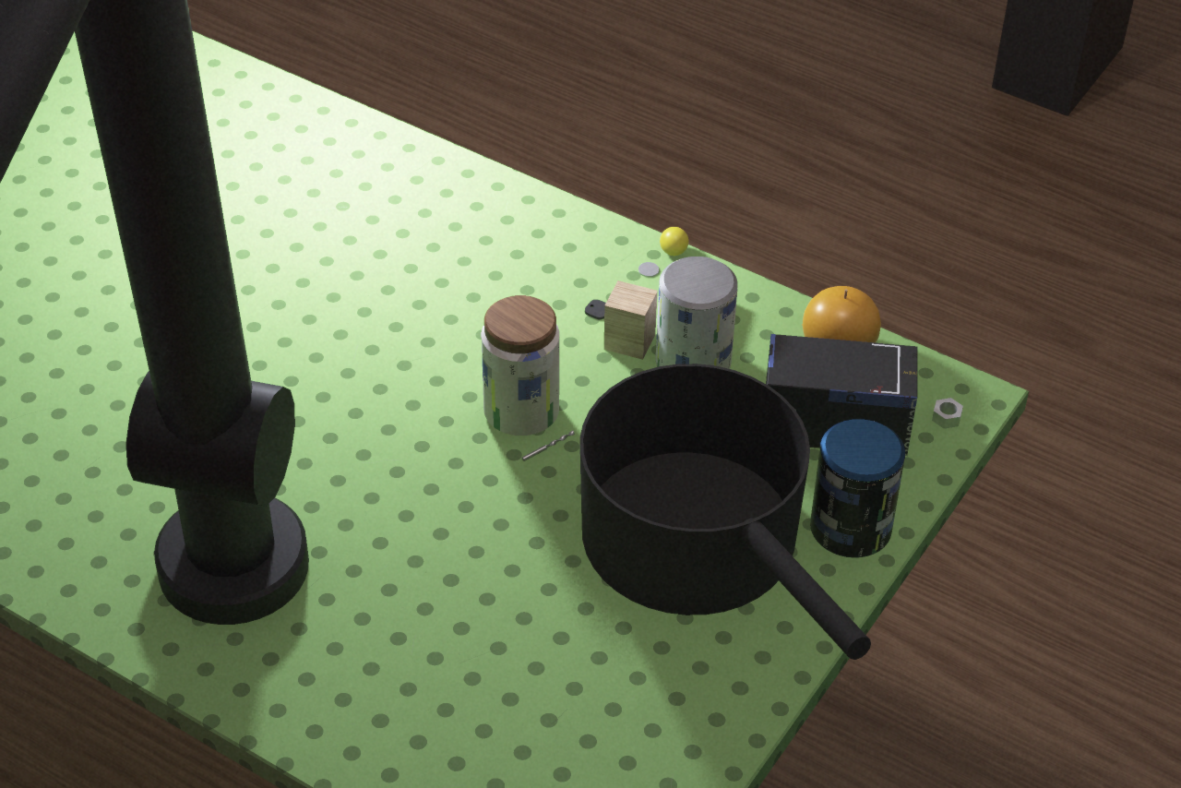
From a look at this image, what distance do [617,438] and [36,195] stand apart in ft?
2.379

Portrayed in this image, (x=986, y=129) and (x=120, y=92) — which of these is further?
(x=986, y=129)

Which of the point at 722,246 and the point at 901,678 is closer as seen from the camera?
the point at 901,678

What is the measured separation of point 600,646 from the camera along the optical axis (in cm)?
183.7

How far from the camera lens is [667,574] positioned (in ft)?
5.985

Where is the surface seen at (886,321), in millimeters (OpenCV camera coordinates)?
(427, -105, 3077)

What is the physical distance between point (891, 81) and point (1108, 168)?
385 millimetres

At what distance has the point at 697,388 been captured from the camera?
1934mm

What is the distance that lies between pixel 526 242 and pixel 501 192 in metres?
0.084

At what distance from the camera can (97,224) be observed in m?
2.214

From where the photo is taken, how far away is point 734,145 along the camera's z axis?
11.012 ft

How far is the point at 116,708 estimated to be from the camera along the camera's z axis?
101.60 inches

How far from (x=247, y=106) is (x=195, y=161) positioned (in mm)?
861

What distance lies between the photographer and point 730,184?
10.792 ft

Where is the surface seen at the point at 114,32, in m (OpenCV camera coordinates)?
(-0.315, -0.239, 1.411)

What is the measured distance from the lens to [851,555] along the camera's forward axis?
1904 millimetres

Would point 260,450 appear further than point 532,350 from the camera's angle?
No
